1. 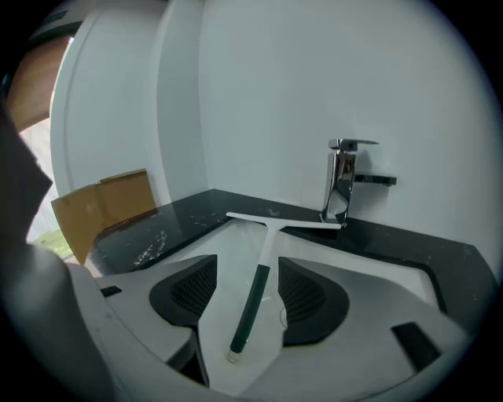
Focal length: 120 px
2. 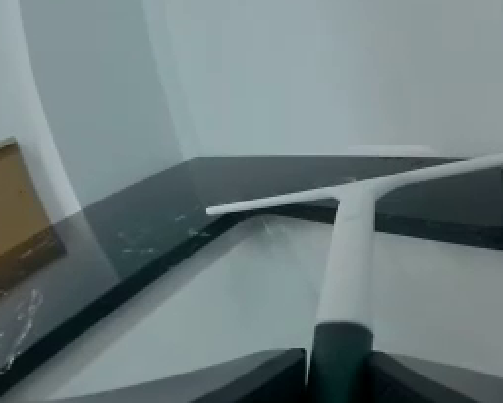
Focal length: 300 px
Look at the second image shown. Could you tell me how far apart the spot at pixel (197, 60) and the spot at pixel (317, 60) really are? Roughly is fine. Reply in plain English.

It's about 20cm.

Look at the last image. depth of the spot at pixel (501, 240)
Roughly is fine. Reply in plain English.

Around 11cm.

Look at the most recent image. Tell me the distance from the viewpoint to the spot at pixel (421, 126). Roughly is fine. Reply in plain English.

About 22cm.

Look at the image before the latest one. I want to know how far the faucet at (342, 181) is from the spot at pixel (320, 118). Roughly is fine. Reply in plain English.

approx 15cm

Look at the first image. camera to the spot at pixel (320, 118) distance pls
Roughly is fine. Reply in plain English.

Estimated at 20cm.

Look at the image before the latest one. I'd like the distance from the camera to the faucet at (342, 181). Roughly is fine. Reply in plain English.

About 18cm.

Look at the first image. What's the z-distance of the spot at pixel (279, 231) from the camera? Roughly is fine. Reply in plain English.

Its depth is about 22cm.

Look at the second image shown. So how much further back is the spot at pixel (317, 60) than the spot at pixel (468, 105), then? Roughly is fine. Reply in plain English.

About 9cm further away.

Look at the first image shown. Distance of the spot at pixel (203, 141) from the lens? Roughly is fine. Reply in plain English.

The camera is 47cm from the spot at pixel (203, 141).

